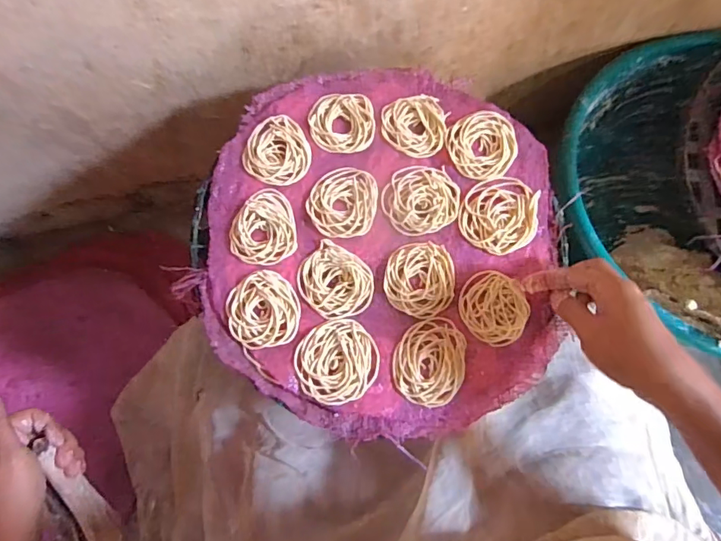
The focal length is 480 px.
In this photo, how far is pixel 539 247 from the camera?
18.04 inches

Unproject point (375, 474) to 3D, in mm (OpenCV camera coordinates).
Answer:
(16, 210, 495)

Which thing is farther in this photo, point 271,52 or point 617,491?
point 271,52

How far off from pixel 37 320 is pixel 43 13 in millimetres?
456

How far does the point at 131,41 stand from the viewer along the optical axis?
47.7cm

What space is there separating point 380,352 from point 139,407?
418 millimetres

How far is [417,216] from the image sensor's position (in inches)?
18.32

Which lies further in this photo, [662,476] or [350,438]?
[662,476]

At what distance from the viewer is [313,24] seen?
509mm

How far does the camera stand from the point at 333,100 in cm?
49.8

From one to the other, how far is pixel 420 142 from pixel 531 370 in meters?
0.24

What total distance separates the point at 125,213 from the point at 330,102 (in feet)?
1.34

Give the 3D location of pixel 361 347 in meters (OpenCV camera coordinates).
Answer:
(0.001, 0.068, 0.425)

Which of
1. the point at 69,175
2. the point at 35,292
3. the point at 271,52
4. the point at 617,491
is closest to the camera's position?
the point at 617,491

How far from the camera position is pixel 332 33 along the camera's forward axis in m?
0.52

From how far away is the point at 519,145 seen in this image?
0.49m

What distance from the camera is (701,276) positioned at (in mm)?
640

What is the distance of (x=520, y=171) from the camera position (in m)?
0.48

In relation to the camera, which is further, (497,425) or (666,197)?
(666,197)

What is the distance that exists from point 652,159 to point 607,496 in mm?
571

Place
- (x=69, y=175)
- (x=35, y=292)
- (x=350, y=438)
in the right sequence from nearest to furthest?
(x=350, y=438), (x=69, y=175), (x=35, y=292)

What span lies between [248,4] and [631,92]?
57.0cm

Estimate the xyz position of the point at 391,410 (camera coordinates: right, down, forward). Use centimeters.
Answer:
(2.7, 12.0, 41.0)
